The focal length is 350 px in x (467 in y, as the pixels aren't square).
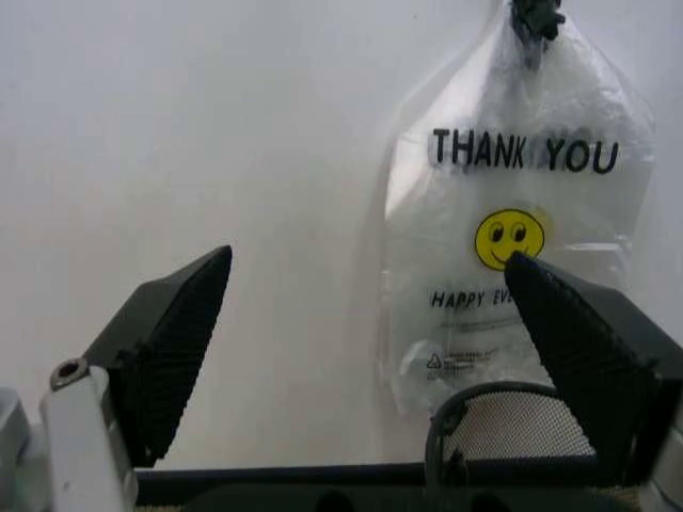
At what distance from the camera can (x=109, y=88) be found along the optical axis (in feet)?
1.35

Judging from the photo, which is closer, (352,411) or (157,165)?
(157,165)

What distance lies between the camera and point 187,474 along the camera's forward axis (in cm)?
55.2

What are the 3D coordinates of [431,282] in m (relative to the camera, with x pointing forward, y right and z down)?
(0.426, 0.114, 0.024)

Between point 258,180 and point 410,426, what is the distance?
1.199 ft

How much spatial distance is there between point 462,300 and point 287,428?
1.002ft

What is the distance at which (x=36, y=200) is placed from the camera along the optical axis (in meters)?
0.44

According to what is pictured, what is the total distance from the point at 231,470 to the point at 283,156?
1.274 ft

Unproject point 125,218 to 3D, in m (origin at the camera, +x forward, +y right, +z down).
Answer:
(0.450, -0.281, -0.037)

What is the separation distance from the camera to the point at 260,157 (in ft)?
1.44

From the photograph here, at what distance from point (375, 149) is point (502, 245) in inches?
7.40

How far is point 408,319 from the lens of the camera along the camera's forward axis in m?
0.43

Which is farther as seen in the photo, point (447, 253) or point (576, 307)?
point (447, 253)

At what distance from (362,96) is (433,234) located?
0.15m

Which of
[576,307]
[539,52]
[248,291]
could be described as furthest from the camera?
[248,291]

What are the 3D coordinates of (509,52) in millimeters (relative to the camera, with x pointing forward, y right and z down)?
(393, 195, -174)

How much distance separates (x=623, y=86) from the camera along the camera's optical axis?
1.346 feet

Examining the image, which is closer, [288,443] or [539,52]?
[539,52]

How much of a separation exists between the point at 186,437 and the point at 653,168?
737 mm

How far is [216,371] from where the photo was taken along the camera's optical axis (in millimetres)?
510

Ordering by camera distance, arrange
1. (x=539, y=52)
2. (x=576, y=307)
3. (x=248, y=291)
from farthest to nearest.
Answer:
(x=248, y=291) > (x=539, y=52) > (x=576, y=307)

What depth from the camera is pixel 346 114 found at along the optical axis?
431 mm

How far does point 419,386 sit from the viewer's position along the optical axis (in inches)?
17.48
